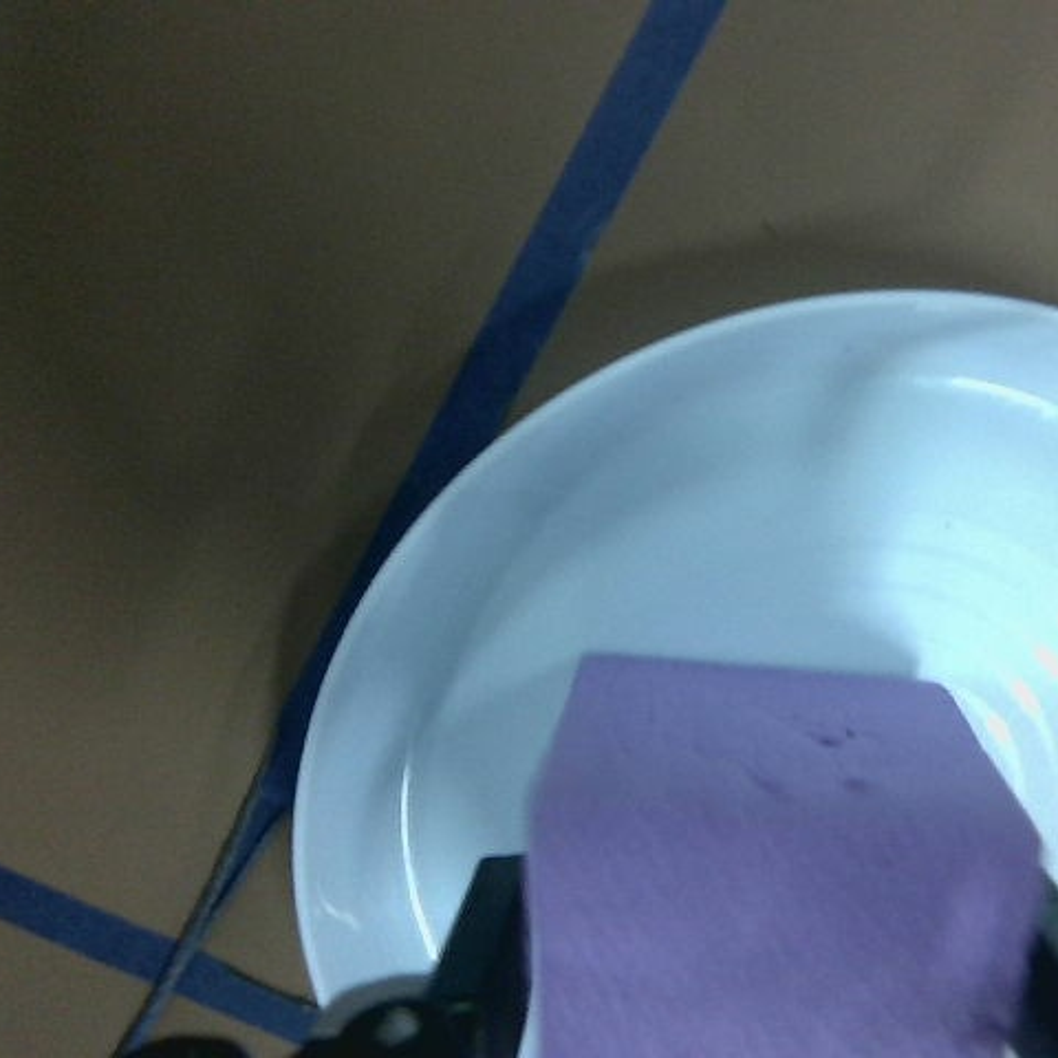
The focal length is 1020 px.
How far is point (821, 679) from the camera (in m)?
0.183
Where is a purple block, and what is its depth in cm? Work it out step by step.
Position in the image: (785, 860)
Endpoints: (527, 857), (1037, 857)
Apparent size = 1037 - 527 = 510 px
Actual size: about 6.6 cm
Distance = focal length * actual size / apparent size = 1020 * 6.6 / 510 = 13.2 cm
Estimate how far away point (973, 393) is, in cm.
17.4
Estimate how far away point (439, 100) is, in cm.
16.1
